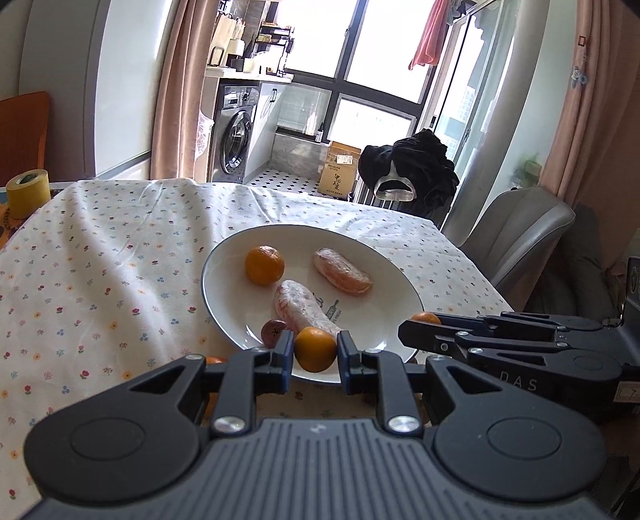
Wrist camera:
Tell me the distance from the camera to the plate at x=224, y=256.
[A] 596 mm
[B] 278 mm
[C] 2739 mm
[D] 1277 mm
B
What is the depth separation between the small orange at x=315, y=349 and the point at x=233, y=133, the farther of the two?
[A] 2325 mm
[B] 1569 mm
B
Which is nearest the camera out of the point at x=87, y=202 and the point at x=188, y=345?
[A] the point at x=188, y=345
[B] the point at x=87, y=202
A
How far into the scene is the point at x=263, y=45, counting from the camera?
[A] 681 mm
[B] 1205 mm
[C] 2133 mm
C
